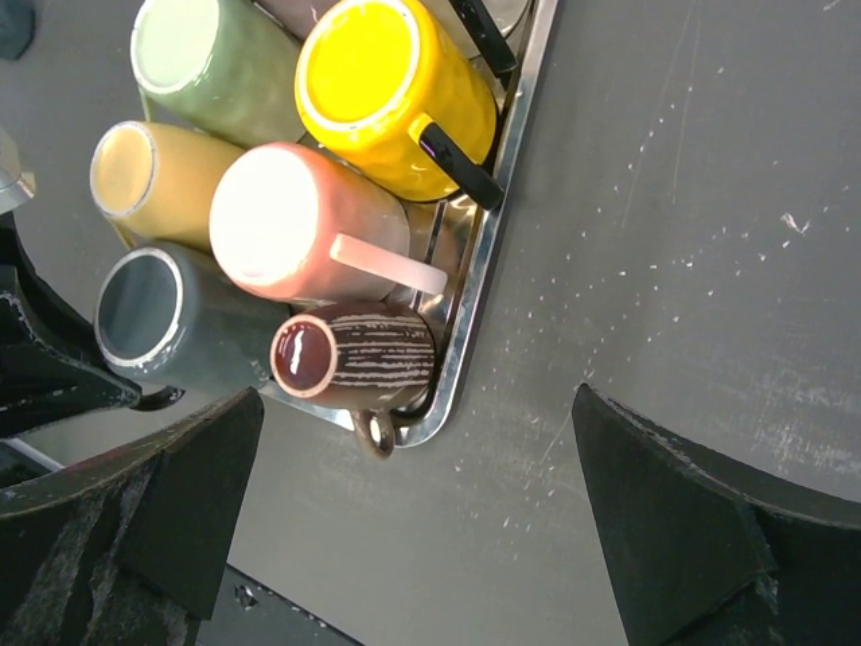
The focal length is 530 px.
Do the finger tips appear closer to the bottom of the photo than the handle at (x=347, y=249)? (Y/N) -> Y
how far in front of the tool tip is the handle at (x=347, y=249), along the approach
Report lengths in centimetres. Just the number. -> 12.3
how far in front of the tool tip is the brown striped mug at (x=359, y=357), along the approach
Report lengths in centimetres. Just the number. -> 7.8
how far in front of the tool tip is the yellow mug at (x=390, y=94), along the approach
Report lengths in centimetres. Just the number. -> 16.2
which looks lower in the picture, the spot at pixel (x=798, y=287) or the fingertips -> the fingertips
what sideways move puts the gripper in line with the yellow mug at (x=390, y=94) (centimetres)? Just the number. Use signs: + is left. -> +1.4
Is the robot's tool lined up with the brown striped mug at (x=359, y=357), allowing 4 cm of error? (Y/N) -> N
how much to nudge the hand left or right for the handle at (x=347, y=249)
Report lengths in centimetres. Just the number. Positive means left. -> +3.8
